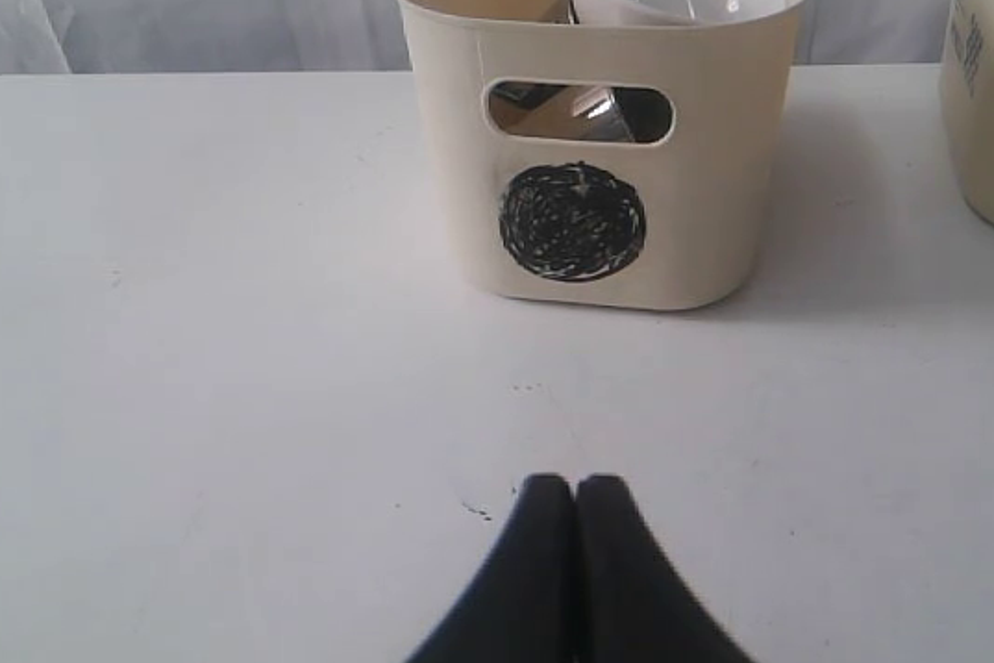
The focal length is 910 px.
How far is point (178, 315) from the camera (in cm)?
44.7
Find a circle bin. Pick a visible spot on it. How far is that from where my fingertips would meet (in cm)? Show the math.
Where the fingertips would meet: pixel (574, 540), depth: about 12.0 cm
Circle bin: pixel (652, 223), depth: about 40.0 cm
Ahead = object depth - fingertip depth = 40.0 - 12.0 = 28.0 cm
Right of the fingertips: about 3.8 cm
Down from the fingertips: about -6.5 cm
Distance = sqrt(ahead^2 + right^2 + down^2) = sqrt(28.0^2 + 3.8^2 + (-6.5)^2) = 29.0 cm
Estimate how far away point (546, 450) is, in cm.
36.3
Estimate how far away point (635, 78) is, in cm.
35.3
